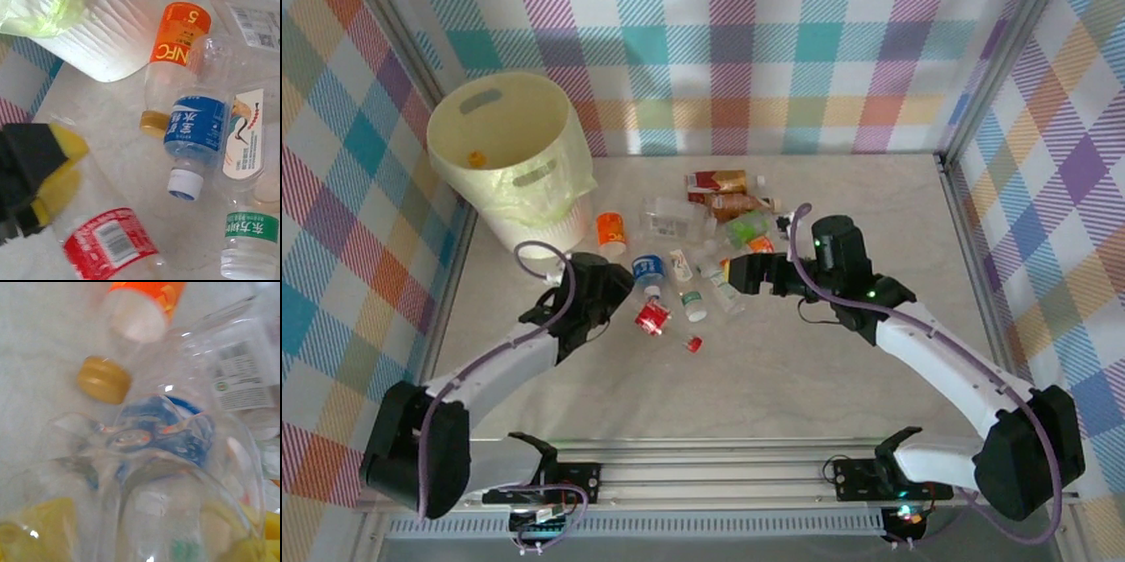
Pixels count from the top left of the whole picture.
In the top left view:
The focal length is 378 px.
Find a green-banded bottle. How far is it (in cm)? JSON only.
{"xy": [249, 228], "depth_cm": 27.8}
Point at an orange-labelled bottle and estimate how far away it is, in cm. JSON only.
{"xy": [179, 36], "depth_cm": 41.2}
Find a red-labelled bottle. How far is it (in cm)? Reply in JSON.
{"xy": [110, 244], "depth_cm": 27.3}
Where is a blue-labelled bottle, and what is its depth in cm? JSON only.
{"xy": [193, 132], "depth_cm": 33.5}
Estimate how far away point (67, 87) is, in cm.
64.9
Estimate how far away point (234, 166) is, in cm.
29.4
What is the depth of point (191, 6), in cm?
41.9
